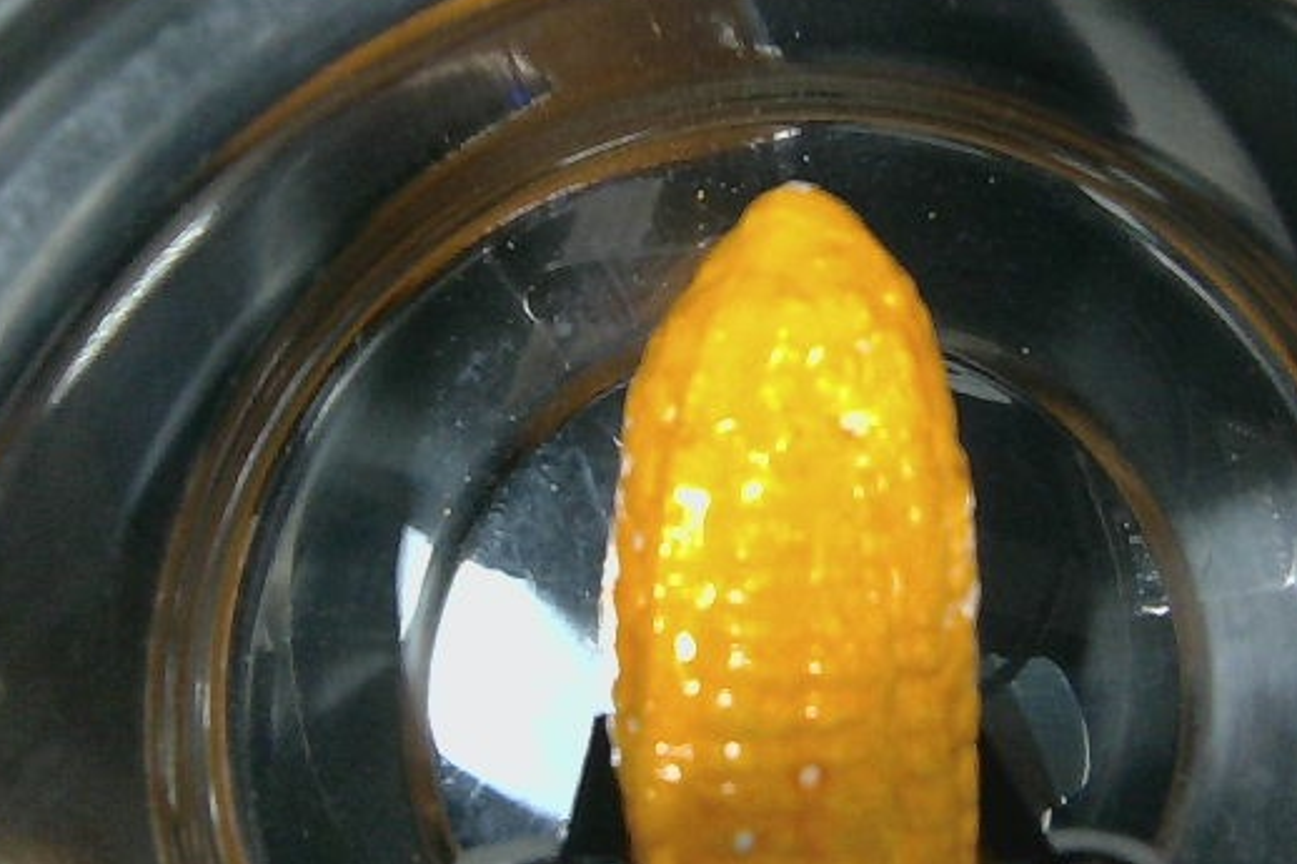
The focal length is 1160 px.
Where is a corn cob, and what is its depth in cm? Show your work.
Location: (794, 587)
Edge pixels: (612, 574), (975, 574)
Span in the image = 975 - 612 = 363 px
True span ≈ 4.3 cm
Depth = focal length * true span / span in the image = 1160 * 4.3 / 363 = 13.7 cm
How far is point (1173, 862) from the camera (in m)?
0.205
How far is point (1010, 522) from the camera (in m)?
0.199
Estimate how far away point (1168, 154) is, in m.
0.160
